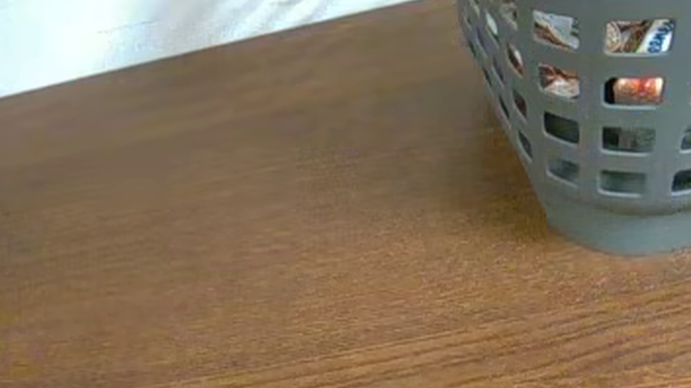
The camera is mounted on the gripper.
the surface at <108, 140> distance from viewpoint (cm):
50.4
the surface at <65, 355> distance from lens (cm):
32.3
depth of the surface at <410, 89> (cm):
47.2
the surface at <61, 257> to the surface at <65, 355> dist (cm):
8.8
3D distance between the surface at <77, 85> and the surface at <249, 6> (cm):
18.2
the surface at <249, 6> camera range (cm):
59.6
front-most of the surface at <77, 85>, the surface at <61, 257>:
surface at <61, 257>
real distance the surface at <10, 251> to the surface at <108, 140> (cm):
13.0
